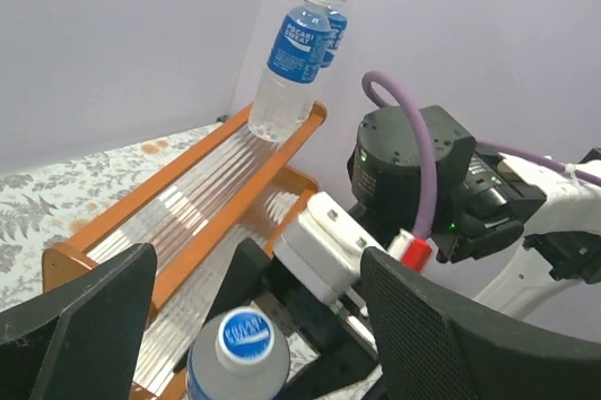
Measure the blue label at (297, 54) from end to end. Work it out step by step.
Physical size ≈ 6.5 cm
Edges: (288, 79), (307, 28)
Size in pixels = √((307 - 288)² + (79 - 28)²) = 54 px
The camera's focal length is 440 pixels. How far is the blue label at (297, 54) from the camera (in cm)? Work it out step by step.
Depth = focal length · physical size / size in pixels = 440 · 6.5 / 54 = 53.0 cm
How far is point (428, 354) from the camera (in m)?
0.088
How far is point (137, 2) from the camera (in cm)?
83.4
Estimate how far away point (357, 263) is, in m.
0.204
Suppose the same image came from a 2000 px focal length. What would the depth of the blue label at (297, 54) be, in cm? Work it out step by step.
Depth = focal length · physical size / size in pixels = 2000 · 6.5 / 54 = 240.7 cm
